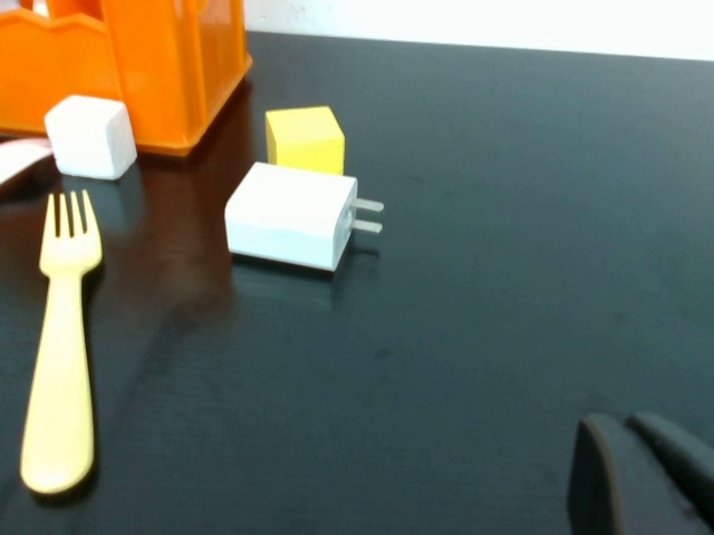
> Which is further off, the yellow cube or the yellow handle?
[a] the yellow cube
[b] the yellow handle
a
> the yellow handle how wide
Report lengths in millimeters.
22 millimetres
